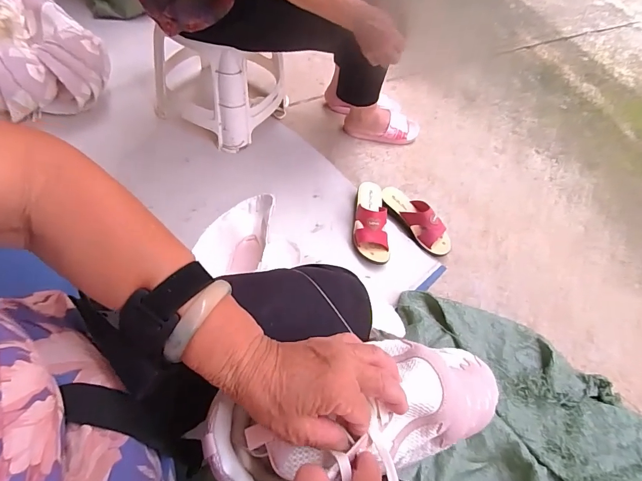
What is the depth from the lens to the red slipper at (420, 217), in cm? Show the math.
Opposite edges: (387, 186), (446, 255)
Real size parallel to the image plane ≈ 23.6 cm
Size in the image = √((446 − 387)² + (255 − 186)²) = 91 px
Focal length ≈ 380 px
Distance = focal length × real size / size in the image = 380 × 23.6 / 91 = 98.5 cm
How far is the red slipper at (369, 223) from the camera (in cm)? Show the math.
Opposite edges: (367, 181), (372, 262)
Real size parallel to the image plane ≈ 20.2 cm
Size in the image = √((372 − 367)² + (262 − 181)²) = 81 px
Distance = focal length × real size / size in the image = 380 × 20.2 / 81 = 94.8 cm
